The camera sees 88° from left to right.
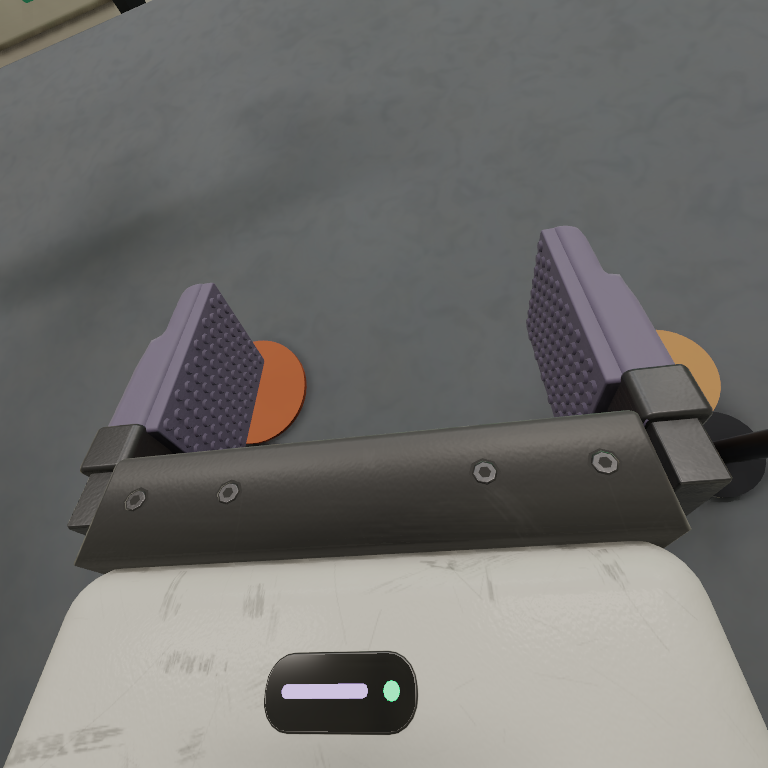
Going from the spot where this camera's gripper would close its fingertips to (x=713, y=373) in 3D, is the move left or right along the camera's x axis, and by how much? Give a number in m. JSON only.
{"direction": "right", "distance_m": 0.206}

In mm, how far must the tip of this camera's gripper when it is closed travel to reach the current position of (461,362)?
227

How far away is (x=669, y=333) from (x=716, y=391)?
44 mm

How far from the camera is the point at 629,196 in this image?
0.353 metres

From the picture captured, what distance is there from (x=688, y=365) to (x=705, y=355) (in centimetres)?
1.2

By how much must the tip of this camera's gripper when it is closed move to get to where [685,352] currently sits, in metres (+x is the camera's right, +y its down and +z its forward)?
(0.194, 0.005, 0.125)

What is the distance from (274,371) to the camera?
376mm

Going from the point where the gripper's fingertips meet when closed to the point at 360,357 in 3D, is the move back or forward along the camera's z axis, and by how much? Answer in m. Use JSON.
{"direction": "forward", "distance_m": 0.237}

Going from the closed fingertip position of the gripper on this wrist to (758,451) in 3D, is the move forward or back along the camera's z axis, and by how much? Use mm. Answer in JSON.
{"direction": "forward", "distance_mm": 100}

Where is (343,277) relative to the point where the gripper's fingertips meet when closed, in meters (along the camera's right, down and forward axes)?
(-0.039, -0.080, 0.264)

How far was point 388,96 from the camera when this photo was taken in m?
0.444

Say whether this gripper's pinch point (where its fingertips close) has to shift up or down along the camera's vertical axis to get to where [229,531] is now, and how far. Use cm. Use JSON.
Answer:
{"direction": "down", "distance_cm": 4.9}

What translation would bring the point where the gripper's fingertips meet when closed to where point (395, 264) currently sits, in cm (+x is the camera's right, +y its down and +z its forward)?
(1.2, -9.0, 25.6)

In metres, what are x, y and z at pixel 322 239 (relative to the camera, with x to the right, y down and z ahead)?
(-0.064, -0.149, 0.411)

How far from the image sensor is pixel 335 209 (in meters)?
0.418

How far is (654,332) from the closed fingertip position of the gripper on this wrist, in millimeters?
76

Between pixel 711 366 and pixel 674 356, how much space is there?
0.021 m

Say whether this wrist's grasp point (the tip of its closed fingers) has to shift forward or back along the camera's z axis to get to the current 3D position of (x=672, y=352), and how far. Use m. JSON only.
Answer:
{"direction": "forward", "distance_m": 0.126}

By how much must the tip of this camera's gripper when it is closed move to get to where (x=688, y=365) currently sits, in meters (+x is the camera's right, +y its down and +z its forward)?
(0.194, 0.014, 0.122)

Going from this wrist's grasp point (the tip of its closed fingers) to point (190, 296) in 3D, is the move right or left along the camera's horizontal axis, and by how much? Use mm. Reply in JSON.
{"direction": "left", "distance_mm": 55}
